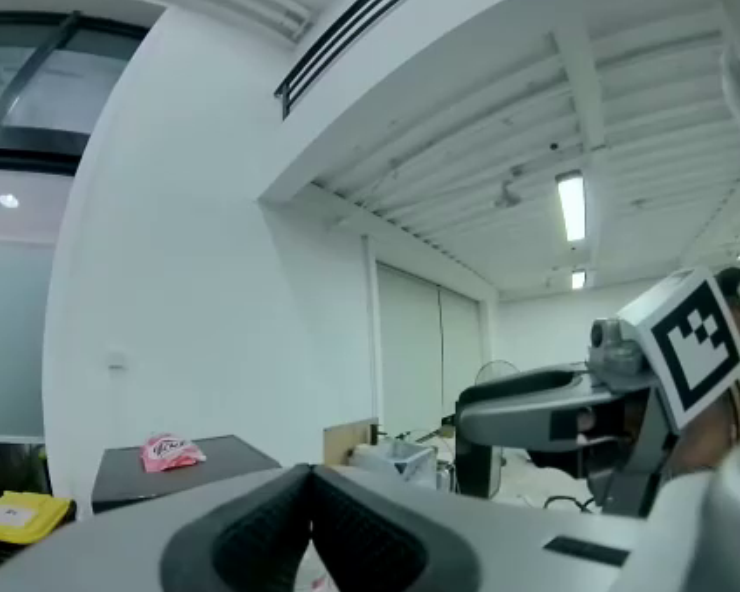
What is the depth value of the spot at (308,481)? A rough figure will do.
Answer: 9 centimetres.
Depth estimate for the spot at (529,475), please. A rough figure will do.
Answer: 258 centimetres.
i need the depth for the spot at (325,348)
A rough figure will do.
Answer: 190 centimetres.
